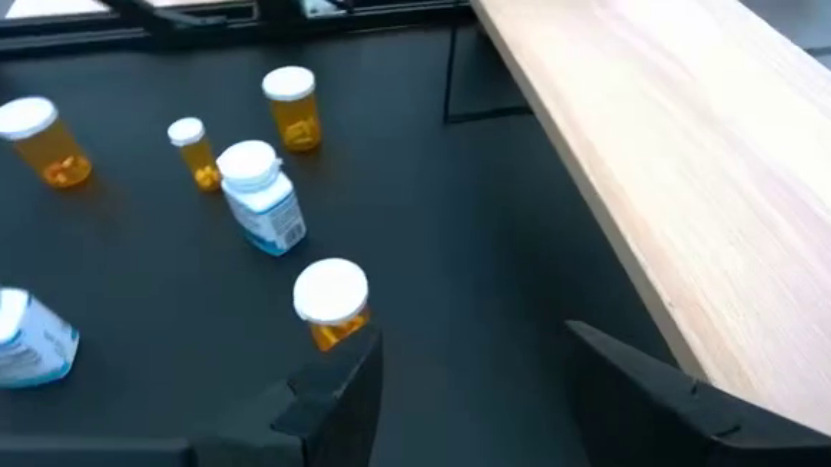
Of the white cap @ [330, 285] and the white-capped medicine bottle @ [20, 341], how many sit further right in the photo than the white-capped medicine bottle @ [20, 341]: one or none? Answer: One.
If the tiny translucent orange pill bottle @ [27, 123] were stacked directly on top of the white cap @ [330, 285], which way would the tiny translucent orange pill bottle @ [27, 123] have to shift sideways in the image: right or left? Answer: Right.
